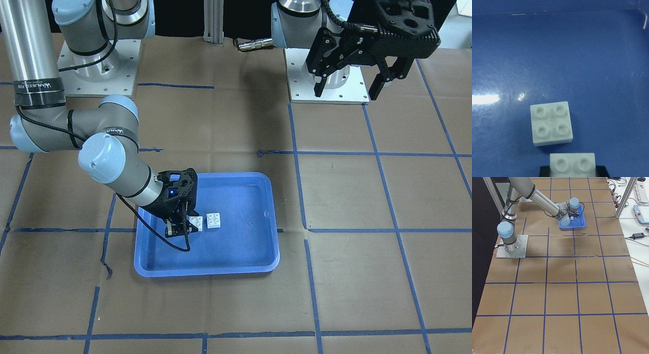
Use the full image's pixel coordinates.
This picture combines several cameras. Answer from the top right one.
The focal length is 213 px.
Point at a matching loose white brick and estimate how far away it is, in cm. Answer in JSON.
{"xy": [551, 123], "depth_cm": 17.2}
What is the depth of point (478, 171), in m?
0.177
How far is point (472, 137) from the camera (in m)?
0.187
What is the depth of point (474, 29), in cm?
22.7
